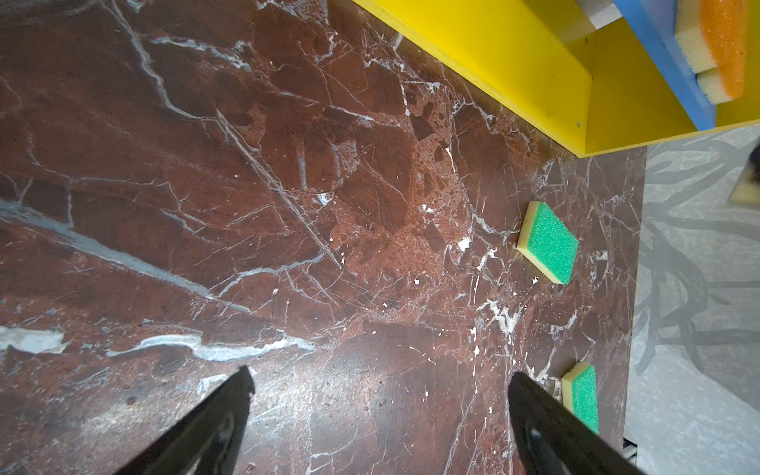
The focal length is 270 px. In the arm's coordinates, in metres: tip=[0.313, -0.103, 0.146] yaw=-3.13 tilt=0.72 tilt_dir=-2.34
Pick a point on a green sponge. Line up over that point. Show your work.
Green sponge: at (547, 243)
Where the gripper would land: (288, 308)
Gap right in the image ~ 0.338 m
Gap up in the image ~ 0.047 m
Image right, in the arm's axes = (cos(yaw), sin(yaw)) = (cos(-3.13), sin(-3.13)) = (-1.000, -0.012)
Image up, in the arm's axes = (-sin(yaw), cos(yaw)) = (0.012, -1.000)
Move = gap right * image right + gap up * image up = 0.338 * (-1.000, -0.012) + 0.047 * (0.012, -1.000) = (-0.337, -0.051) m
New position = tip + move = (0.313, -0.103) + (-0.337, -0.051) = (-0.024, -0.154) m
Length of the move = sqrt((-0.337)**2 + (-0.051)**2) = 0.341 m
Lined up before moving (within 0.02 m)? 0.341 >= 0.02, so no
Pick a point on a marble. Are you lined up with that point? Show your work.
Marble: at (267, 190)
Where the gripper would land: (288, 308)
Gap right in the image ~ -0.016 m
Gap up in the image ~ 0.084 m
Image right, in the arm's axes = (cos(yaw), sin(yaw)) = (cos(-3.13), sin(-3.13)) = (-1.000, -0.012)
Image up, in the arm's axes = (-sin(yaw), cos(yaw)) = (0.012, -1.000)
Move = gap right * image right + gap up * image up = -0.016 * (-1.000, -0.012) + 0.084 * (0.012, -1.000) = (0.017, -0.084) m
New position = tip + move = (0.313, -0.103) + (0.017, -0.084) = (0.330, -0.187) m
Length of the move = sqrt(0.017**2 + (-0.084)**2) = 0.086 m
Lined up (within 0.02 m)? 0.086 >= 0.02, so no
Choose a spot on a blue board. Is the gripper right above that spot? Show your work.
Blue board: at (650, 15)
Where the gripper would land: (288, 308)
Gap right in the image ~ 0.232 m
Gap up in the image ~ 0.210 m
Image right, in the arm's axes = (cos(yaw), sin(yaw)) = (cos(-3.13), sin(-3.13)) = (-1.000, -0.012)
Image up, in the arm's axes = (-sin(yaw), cos(yaw)) = (0.012, -1.000)
Move = gap right * image right + gap up * image up = 0.232 * (-1.000, -0.012) + 0.210 * (0.012, -1.000) = (-0.229, -0.213) m
New position = tip + move = (0.313, -0.103) + (-0.229, -0.213) = (0.084, -0.316) m
Length of the move = sqrt((-0.229)**2 + (-0.213)**2) = 0.313 m
Lined up (within 0.02 m)? 0.313 >= 0.02, so no
